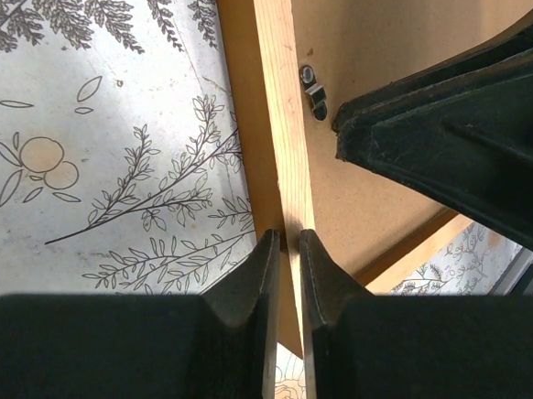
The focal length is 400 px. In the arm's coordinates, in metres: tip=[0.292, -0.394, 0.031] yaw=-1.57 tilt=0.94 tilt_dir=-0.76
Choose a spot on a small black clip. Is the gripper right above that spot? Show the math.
Small black clip: at (313, 88)
Where the gripper would land: (291, 233)
Gap right in the image ~ 0.017 m
Gap up in the image ~ 0.053 m
Image right, in the arm's axes = (cos(yaw), sin(yaw)) = (cos(-1.57), sin(-1.57)) = (0.001, -1.000)
Image up, in the arm's axes = (-sin(yaw), cos(yaw)) = (1.000, 0.001)
Move = gap right * image right + gap up * image up = 0.017 * (0.001, -1.000) + 0.053 * (1.000, 0.001) = (0.053, -0.017) m
Goal = tip + move = (0.292, -0.394) + (0.053, -0.017) = (0.345, -0.411) m
Distance to move = sqrt(0.053**2 + (-0.017)**2) = 0.056 m
Lined up (within 0.02 m)? 0.056 >= 0.02, so no
